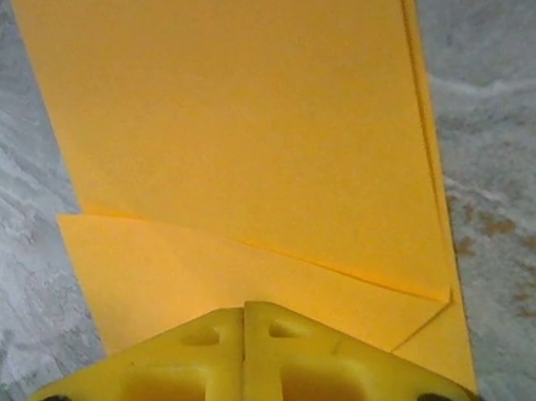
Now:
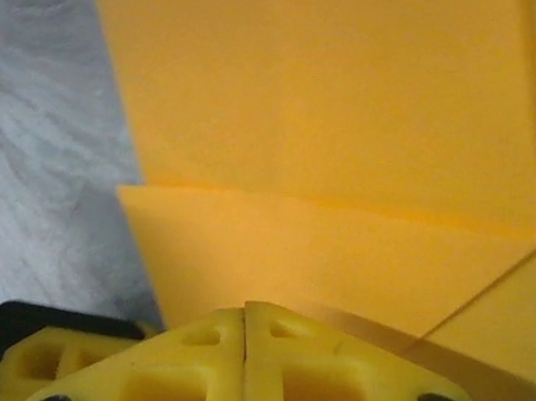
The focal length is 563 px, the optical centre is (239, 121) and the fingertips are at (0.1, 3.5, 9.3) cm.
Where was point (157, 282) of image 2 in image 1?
[97, 315]
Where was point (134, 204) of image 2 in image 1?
[73, 233]
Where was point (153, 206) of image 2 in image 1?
[90, 235]
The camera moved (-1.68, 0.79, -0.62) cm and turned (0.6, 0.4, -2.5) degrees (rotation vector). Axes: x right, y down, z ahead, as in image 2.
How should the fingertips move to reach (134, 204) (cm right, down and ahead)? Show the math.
Same point in image 1: (73, 233)
Lens distortion: small
Corrected for the turn = (73, 233) rotated by (-0.6, -0.4, 2.5) degrees = (63, 232)
Shift in x = 63 - 134 = -71 px
Pixels from centre = 63 - 239 = -176 px
Depth = (focal length * move right - pixels from centre * move ahead) / shift = (563 * (-1.68) - (-176) * (-0.62)) / (-71) = (-945.84 - 109.12) / (-71) = -1054.96 / (-71) = 14.9 cm
Right of the camera = (x - centre x) * depth / focal length = (134 - 239) * 14.9 / 563 = -2.8 cm
Down from the camera = (y - centre y) * depth / focal length = (204 - 121) * 14.9 / 563 = 2.2 cm
Offset = (right, down, depth) - fingertips = (-2.8, 2.2, 14.9) - (0.1, 3.5, 9.3) = (-2.9, -1.3, 5.6) cm
Is that point where the fingertips would close? no
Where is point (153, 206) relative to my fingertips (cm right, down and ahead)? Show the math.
Same point in image 1: (90, 235)
Lens distortion: small
Corrected for the turn = (90, 235) rotated by (-0.6, -0.4, 2.5) degrees = (80, 235)
Shift in x = 80 - 153 = -73 px
Pixels from centre = 80 - 239 = -159 px
Depth = (focal length * move right - pixels from centre * move ahead) / shift = (563 * (-1.68) - (-159) * (-0.62)) / (-73) = (-945.84 - 98.58) / (-73) = -1044.42 / (-73) = 14.3 cm
Right of the camera = (x - centre x) * depth / focal length = (153 - 239) * 14.3 / 563 = -2.2 cm
Down from the camera = (y - centre y) * depth / focal length = (206 - 121) * 14.3 / 563 = 2.2 cm
Offset = (right, down, depth) - fingertips = (-2.2, 2.2, 14.3) - (0.1, 3.5, 9.3) = (-2.3, -1.3, 5.0) cm
Is that point where the fingertips would close? no
